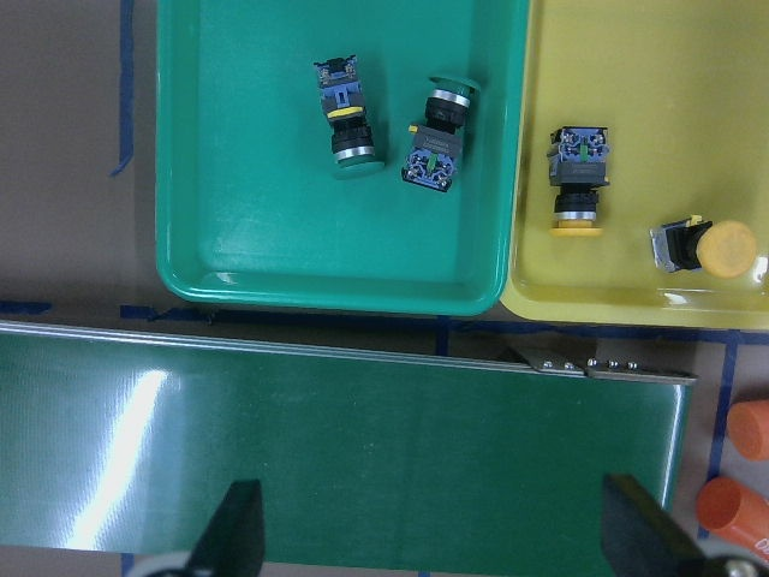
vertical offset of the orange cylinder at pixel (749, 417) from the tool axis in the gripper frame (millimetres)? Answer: Move 75 mm down.
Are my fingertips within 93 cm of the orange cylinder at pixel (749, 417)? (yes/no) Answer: yes
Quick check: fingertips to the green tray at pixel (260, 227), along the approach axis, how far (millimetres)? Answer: 268 mm ahead.
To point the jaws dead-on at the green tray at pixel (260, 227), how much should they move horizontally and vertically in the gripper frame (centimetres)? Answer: Move the gripper 10.8 cm left and 7.4 cm up.
